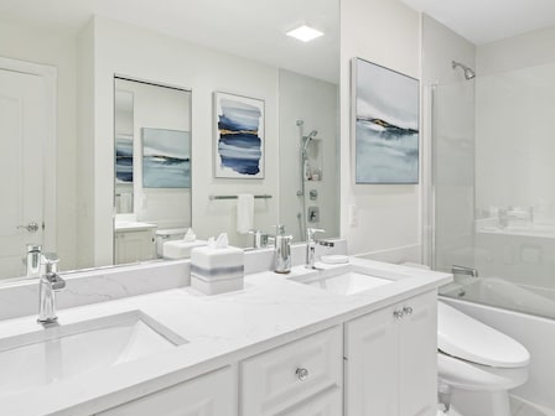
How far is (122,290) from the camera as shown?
1188 millimetres

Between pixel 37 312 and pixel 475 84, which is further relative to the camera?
pixel 475 84

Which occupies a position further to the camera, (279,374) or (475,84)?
(475,84)

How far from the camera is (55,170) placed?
1.08 metres

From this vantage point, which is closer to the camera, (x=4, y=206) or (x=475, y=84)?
(x=4, y=206)

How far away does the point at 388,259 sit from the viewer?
2195 millimetres

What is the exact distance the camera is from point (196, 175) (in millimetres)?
1388

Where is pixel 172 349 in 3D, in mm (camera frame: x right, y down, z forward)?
(-226, 306, 807)

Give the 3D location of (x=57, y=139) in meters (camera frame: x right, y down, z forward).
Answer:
(-0.64, -0.20, 1.08)

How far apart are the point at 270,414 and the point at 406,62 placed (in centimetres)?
216

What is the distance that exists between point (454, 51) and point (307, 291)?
7.50ft

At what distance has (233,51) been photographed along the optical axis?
58.9 inches

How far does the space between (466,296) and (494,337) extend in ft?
1.51

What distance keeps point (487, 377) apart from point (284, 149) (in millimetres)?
1363

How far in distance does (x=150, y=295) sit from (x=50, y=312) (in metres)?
0.31

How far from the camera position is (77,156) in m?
1.11

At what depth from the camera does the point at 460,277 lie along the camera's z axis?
241 cm

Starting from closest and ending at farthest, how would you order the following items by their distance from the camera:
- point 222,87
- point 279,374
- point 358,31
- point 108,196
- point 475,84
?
point 279,374, point 108,196, point 222,87, point 358,31, point 475,84

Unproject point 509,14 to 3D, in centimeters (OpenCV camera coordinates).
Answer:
(153, -128, 244)

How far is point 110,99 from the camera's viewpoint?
3.87ft

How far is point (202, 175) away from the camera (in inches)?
55.3

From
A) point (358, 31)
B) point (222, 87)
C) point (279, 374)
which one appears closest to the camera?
point (279, 374)

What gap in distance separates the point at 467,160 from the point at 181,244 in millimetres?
1959
